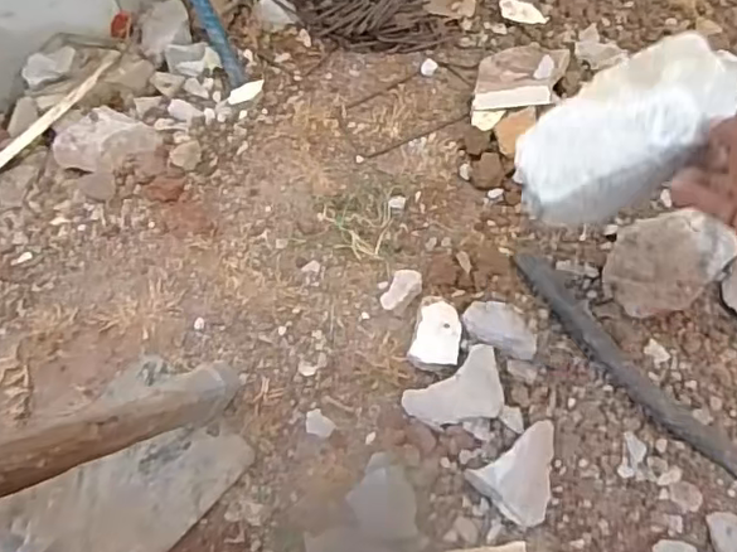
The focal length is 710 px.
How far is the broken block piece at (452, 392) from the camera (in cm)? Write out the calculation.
Opposite edges: (401, 398), (505, 398)
Actual size ≈ 11.7 cm
Size in the image = 505 - 401 = 104 px
Depth = focal length · actual size / size in the image = 710 · 11.7 / 104 = 79.9 cm
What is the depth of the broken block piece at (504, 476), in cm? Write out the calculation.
Opposite edges: (470, 484), (553, 425)
Actual size ≈ 10.5 cm
Size in the image = √((553 - 470)² + (484 - 425)²) = 102 px
Depth = focal length · actual size / size in the image = 710 · 10.5 / 102 = 73.1 cm
